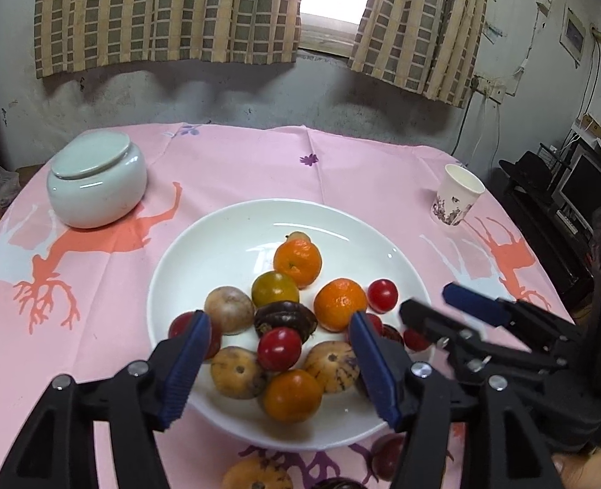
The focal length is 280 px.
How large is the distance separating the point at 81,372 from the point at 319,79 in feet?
3.20

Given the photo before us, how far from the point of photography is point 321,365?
185 millimetres

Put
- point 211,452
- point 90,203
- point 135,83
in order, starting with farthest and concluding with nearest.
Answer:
point 135,83 → point 90,203 → point 211,452

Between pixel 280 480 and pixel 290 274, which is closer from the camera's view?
pixel 280 480

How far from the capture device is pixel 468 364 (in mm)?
97

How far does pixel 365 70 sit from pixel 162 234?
0.77 metres

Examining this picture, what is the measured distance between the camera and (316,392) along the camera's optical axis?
164 millimetres

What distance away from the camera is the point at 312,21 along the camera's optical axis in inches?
27.56

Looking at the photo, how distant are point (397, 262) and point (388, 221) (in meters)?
0.10

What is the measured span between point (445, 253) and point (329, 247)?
0.18 m

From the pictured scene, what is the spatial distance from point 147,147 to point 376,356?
0.46m

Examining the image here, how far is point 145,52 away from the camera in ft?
2.02

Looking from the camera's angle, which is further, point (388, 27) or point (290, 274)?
point (388, 27)

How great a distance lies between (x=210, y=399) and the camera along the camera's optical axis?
16.7cm

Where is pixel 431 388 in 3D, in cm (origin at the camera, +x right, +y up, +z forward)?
(4.0, -4.2, 6.8)

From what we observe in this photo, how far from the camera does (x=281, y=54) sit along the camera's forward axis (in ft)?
2.30

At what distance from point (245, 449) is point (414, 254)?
291 mm

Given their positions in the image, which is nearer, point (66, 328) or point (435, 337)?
point (435, 337)

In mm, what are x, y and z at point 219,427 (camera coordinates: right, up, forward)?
(-49, -116, 144)

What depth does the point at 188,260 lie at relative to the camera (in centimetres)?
24.9

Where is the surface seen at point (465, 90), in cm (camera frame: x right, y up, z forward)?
(59.9, 53.8, 74.9)

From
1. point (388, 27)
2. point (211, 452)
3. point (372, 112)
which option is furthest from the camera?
point (372, 112)

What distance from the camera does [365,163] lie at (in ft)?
1.54
